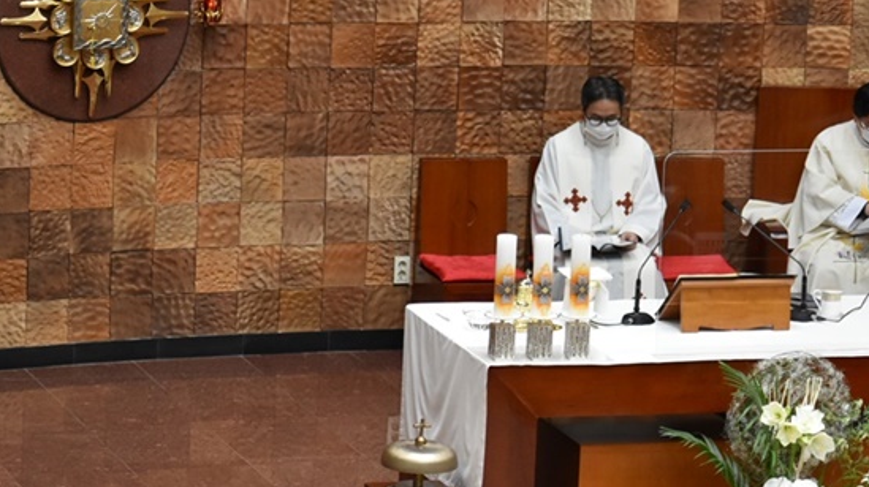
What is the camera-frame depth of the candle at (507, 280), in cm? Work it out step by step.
Edge pixels: (508, 232), (503, 318)
Actual span across the line of sight ~ 31.7 cm
Span in the image = sqrt((508 - 503)**2 + (318 - 232)**2) = 86 px
Focal length ~ 5400 px
Distance from the camera = focal length * actual span / span in the image = 5400 * 31.7 / 86 = 1990.5 cm
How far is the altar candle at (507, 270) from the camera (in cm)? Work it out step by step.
Edge pixels: (507, 232), (504, 318)
Actual span across the line of sight ~ 31.9 cm
Span in the image = sqrt((507 - 504)**2 + (318 - 232)**2) = 86 px
Distance from the camera = focal length * actual span / span in the image = 5400 * 31.9 / 86 = 2003.0 cm
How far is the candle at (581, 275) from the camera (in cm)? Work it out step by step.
Edge pixels: (580, 233), (579, 318)
Actual span across the line of sight ~ 31.4 cm
Span in the image = sqrt((580 - 579)**2 + (318 - 233)**2) = 85 px
Distance from the camera = focal length * actual span / span in the image = 5400 * 31.4 / 85 = 1994.8 cm
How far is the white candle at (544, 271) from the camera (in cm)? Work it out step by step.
Edge pixels: (543, 234), (542, 318)
Actual span across the line of sight ~ 30.2 cm
Span in the image = sqrt((543 - 542)**2 + (318 - 234)**2) = 84 px
Distance from the camera = focal length * actual span / span in the image = 5400 * 30.2 / 84 = 1941.4 cm
